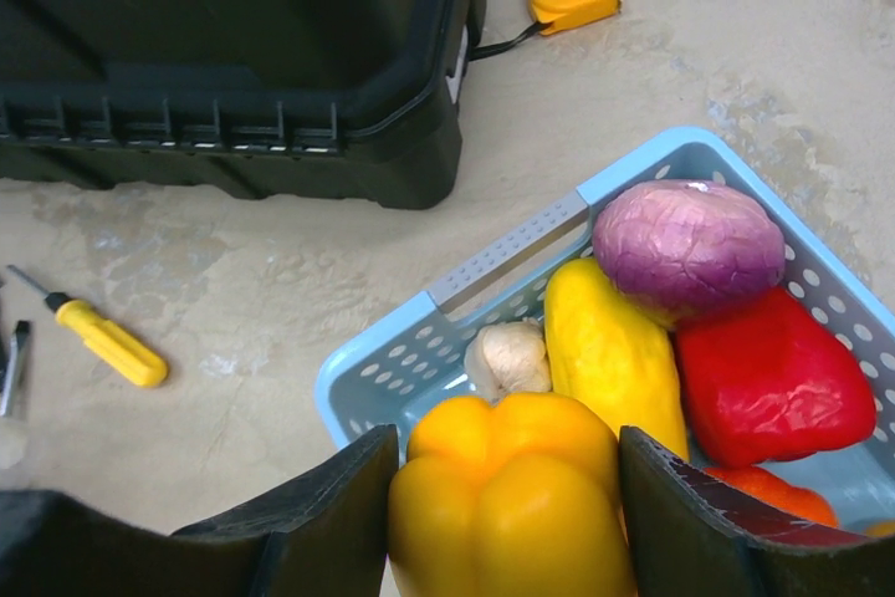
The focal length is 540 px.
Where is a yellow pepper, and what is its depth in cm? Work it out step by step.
Location: (612, 363)
Endpoints: (551, 369), (673, 353)
Size in pixels = sqrt((673 - 551)**2 + (369 - 353)**2) = 123 px
True size ~ 5.7 cm
Distance = focal length * true size / size in pixels = 540 * 5.7 / 123 = 25.0 cm
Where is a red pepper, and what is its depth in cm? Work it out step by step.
Location: (777, 391)
Endpoints: (688, 415), (849, 352)
Size in pixels = sqrt((849 - 688)**2 + (415 - 352)**2) = 173 px
True size ~ 7.1 cm
Distance = focal length * true size / size in pixels = 540 * 7.1 / 173 = 22.2 cm
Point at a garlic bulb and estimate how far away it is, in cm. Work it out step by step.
Location: (506, 363)
Endpoints: (465, 370), (546, 354)
Size in pixels = sqrt((546 - 465)**2 + (370 - 354)**2) = 83 px
True size ~ 4.1 cm
Distance = focal length * true size / size in pixels = 540 * 4.1 / 83 = 26.7 cm
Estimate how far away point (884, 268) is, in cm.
29.7
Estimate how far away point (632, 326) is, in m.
0.24
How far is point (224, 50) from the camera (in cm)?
21.1
